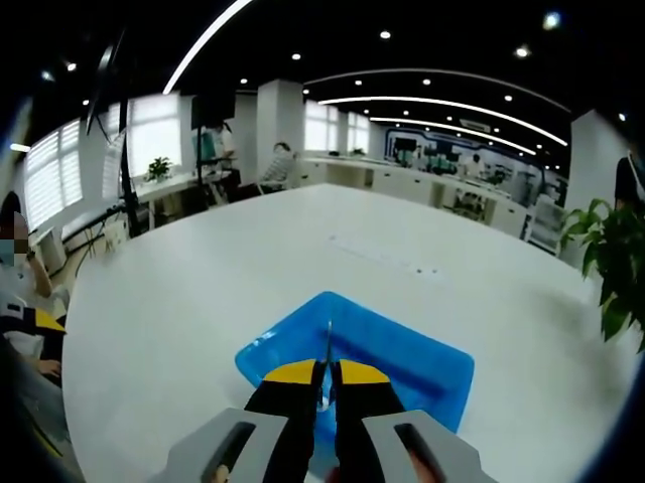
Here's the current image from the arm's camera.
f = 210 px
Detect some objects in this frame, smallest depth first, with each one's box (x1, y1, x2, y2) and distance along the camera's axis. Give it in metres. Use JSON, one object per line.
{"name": "blue plastic tray", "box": [236, 292, 474, 443], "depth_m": 0.163}
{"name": "black monitor", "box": [191, 89, 236, 130], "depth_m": 1.245}
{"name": "white desk", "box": [136, 171, 229, 230], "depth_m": 1.387}
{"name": "white desk", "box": [298, 157, 527, 238], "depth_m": 1.617}
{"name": "green leafy plant", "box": [147, 157, 170, 181], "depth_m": 2.067}
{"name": "black monitor", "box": [436, 140, 453, 155], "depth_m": 3.967}
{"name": "black monitor", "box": [394, 138, 417, 152], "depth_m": 4.534}

